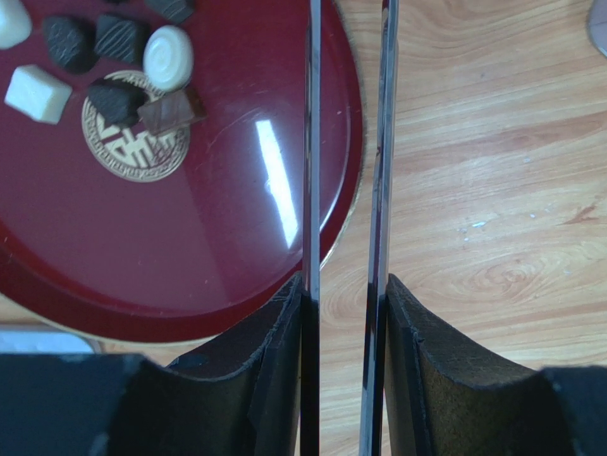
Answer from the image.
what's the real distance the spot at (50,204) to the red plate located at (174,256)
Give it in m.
My estimate is 0.092 metres.

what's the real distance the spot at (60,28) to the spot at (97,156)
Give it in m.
My estimate is 0.078 metres.

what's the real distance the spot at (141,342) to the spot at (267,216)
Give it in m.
My estimate is 0.130 metres.

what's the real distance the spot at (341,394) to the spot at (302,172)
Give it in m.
My estimate is 0.188 metres.

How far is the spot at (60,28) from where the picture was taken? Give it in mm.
The camera is 254 millimetres from the spot at (60,28).

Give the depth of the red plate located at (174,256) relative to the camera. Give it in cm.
Somewhere near 31.2 centimetres.

